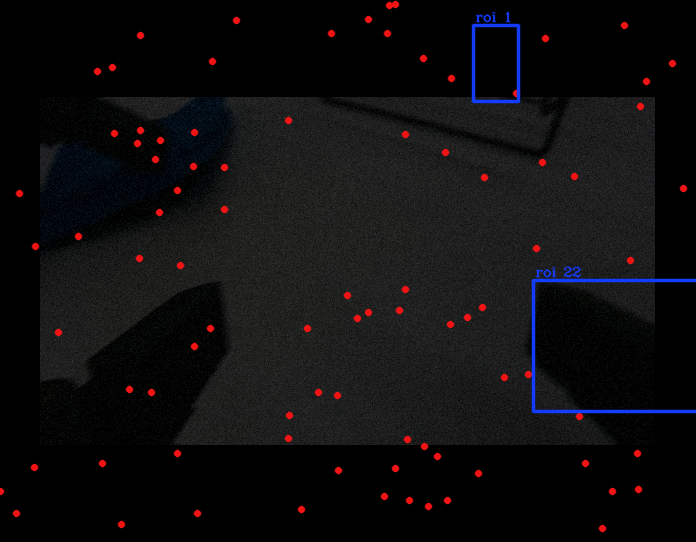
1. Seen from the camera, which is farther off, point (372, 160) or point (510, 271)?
Point (372, 160).
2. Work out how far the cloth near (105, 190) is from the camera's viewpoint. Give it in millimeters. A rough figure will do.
215 mm.
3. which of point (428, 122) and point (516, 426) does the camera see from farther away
Point (428, 122).
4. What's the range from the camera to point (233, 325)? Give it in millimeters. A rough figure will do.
161 mm.
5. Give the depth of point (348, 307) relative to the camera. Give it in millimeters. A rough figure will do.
154 mm.
